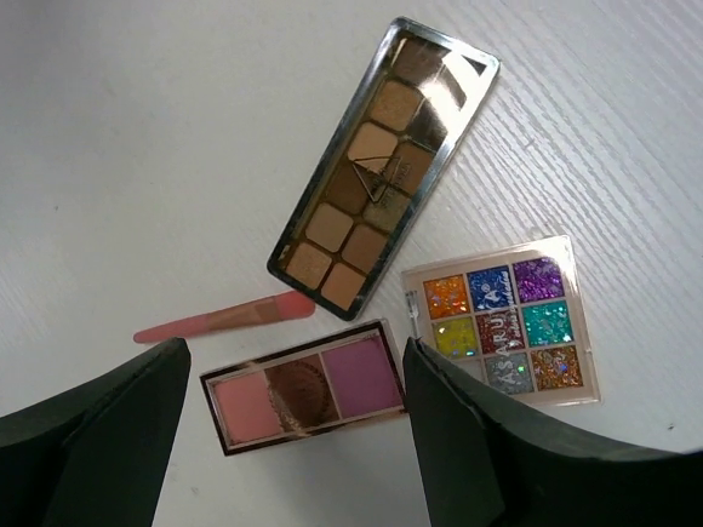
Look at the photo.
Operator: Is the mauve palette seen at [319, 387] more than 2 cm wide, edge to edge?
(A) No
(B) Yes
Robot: B
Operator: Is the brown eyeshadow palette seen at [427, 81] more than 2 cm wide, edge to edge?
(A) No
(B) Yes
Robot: B
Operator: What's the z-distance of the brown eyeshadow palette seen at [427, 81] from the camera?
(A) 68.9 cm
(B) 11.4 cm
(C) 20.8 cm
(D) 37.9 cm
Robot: C
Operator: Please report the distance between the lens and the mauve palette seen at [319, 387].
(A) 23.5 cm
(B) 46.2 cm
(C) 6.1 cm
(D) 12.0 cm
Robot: A
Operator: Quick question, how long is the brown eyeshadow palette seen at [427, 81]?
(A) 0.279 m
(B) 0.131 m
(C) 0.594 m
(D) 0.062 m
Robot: B
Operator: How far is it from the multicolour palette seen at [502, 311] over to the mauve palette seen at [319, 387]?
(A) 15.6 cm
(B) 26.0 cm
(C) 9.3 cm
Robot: C
